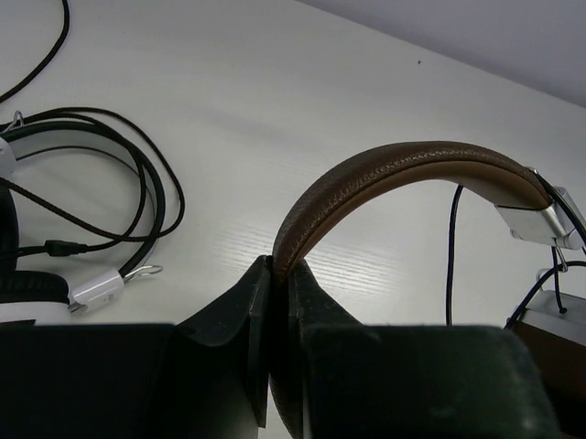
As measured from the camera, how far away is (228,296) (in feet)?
0.326

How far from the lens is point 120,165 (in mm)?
342

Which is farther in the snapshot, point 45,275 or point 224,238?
point 224,238

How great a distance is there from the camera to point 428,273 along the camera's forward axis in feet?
1.326

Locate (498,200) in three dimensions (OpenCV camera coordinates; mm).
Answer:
(90, -11, 157)

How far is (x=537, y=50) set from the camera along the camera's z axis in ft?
1.634

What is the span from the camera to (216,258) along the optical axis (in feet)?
1.126

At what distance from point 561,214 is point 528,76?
19.63 inches

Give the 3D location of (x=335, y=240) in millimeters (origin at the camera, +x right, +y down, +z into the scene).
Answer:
(43, 17, 383)

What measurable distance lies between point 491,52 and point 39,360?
0.625 m

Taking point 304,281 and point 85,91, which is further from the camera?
point 85,91

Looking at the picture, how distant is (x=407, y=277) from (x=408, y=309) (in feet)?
0.114

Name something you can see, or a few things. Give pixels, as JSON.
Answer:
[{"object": "brown band", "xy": [412, 166]}]

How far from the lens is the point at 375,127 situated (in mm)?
441

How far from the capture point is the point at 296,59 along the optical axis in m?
0.437

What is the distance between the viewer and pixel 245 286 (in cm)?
10.6

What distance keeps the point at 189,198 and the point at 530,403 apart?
0.347 metres

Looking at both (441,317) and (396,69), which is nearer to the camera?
(441,317)
